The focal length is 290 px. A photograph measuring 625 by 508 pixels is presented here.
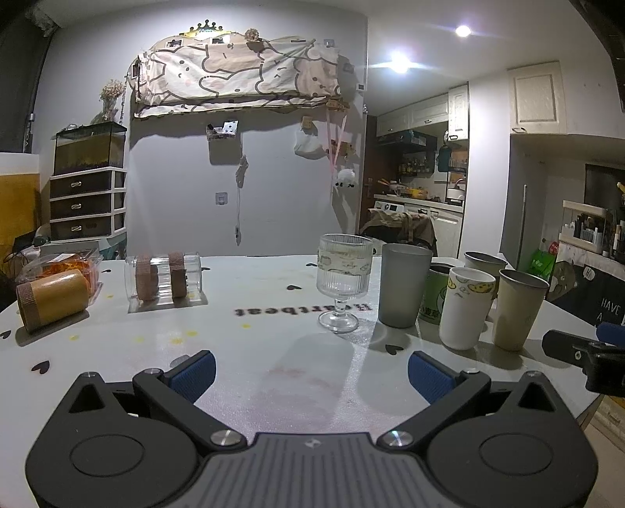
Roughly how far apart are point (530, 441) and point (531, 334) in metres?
0.47

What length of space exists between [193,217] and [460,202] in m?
1.94

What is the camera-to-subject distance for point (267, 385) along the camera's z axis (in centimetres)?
27.3

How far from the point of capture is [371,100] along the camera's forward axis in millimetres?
2605

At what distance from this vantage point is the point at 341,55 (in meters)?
1.10

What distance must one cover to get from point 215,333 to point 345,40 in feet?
4.94

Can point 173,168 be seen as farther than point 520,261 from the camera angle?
No

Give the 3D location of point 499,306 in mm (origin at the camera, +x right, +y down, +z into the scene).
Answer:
(264, 31, 347)

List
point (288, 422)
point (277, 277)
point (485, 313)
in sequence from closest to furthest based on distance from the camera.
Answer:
1. point (288, 422)
2. point (485, 313)
3. point (277, 277)

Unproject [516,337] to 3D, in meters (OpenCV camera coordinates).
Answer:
(0.286, 0.073, 0.329)

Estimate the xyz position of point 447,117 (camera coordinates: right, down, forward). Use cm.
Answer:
(118.8, -146.6, 203.7)

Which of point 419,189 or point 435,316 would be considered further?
point 419,189

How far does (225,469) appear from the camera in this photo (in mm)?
50

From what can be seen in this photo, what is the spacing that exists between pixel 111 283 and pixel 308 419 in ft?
1.63

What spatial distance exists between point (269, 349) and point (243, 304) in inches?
5.39

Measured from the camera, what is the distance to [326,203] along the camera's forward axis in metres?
1.35

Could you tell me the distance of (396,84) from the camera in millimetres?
2051

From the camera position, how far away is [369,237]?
1431 millimetres

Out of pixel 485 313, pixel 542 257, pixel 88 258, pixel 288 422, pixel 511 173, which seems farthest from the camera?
pixel 542 257

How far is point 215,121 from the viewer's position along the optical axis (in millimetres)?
1095

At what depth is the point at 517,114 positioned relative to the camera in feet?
4.14

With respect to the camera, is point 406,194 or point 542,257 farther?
point 406,194

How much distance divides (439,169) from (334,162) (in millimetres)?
2114
